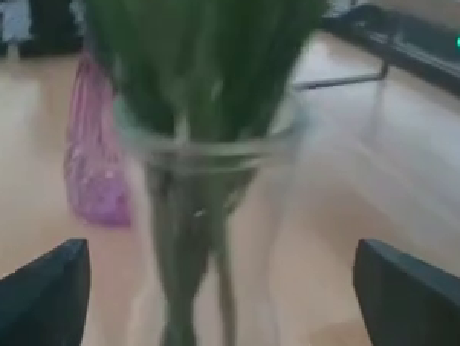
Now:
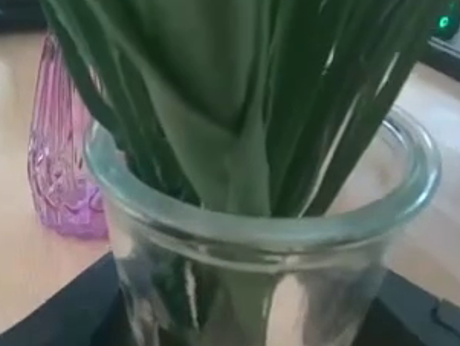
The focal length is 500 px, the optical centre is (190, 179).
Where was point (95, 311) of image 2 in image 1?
on the gripper
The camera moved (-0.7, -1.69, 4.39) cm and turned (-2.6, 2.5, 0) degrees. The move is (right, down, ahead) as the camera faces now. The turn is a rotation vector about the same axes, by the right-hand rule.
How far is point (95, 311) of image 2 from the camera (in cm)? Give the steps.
Match in image 1: it moves with the camera, so can't triangulate
Depth by eye ≈ 7.0 cm
